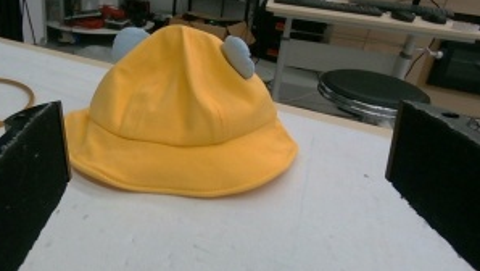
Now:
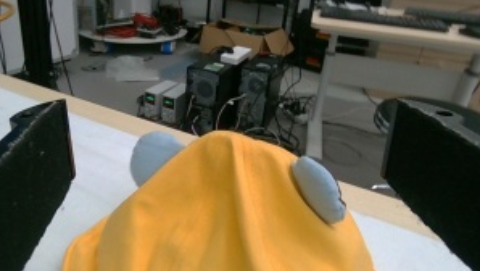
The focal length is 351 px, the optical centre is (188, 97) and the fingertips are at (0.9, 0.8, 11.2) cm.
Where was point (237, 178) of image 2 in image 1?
[185, 51]
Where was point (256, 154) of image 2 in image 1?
[198, 37]
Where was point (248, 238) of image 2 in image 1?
[192, 84]
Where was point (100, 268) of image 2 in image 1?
[92, 114]
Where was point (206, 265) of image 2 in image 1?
[165, 101]
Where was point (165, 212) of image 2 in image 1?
[137, 77]
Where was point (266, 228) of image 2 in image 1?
[204, 79]
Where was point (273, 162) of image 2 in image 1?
[209, 42]
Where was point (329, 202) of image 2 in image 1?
[245, 64]
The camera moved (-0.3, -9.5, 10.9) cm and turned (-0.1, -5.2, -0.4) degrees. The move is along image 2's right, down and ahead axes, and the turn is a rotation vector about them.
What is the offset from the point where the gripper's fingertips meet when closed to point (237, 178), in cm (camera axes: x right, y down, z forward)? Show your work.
Match in image 1: (185, 51)
Lens distortion: small
Without the rotation = (185, 51) rotated by (0.1, 5.2, 0.4) degrees = (217, 50)
Parallax in y = 50 − 178 = -128 px
Pixels from centre = 50 − 97 = -47 px
Depth = (focal length × move down − pixels from centre × move ahead) ÷ parallax = (351 × (-9.5) − (-47) × 10.9) ÷ (-128) = (-3334.5 − (-512.3)) ÷ (-128) = -2822.2 ÷ (-128) = 22.0 cm
Right of the camera = (x − centre x) × depth ÷ focal length = (237 − 188) × 22.0 ÷ 351 = 3.1 cm
Down from the camera = (y − centre y) × depth ÷ focal length = (178 − 97) × 22.0 ÷ 351 = 5.1 cm
From the fingertips = (right, down, depth) − fingertips = (3.1, 5.1, 22.0) − (0.9, 0.8, 11.2) = (2.2, 4.3, 10.8) cm
Is that point where the fingertips would close? no
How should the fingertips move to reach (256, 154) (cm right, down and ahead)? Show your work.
Match in image 1: (198, 37)
Lens distortion: small
Without the rotation = (198, 37) rotated by (0.1, 5.2, 0.4) degrees = (230, 36)
Parallax in y = 36 − 154 = -118 px
Pixels from centre = 36 − 97 = -61 px
Depth = (focal length × move down − pixels from centre × move ahead) ÷ parallax = (351 × (-9.5) − (-61) × 10.9) ÷ (-118) = (-3334.5 − (-664.9)) ÷ (-118) = -2669.6 ÷ (-118) = 22.6 cm
Right of the camera = (x − centre x) × depth ÷ focal length = (256 − 188) × 22.6 ÷ 351 = 4.4 cm
Down from the camera = (y − centre y) × depth ÷ focal length = (154 − 97) × 22.6 ÷ 351 = 3.7 cm
From the fingertips = (right, down, depth) − fingertips = (4.4, 3.7, 22.6) − (0.9, 0.8, 11.2) = (3.5, 2.9, 11.4) cm
Is that point where the fingertips would close? no
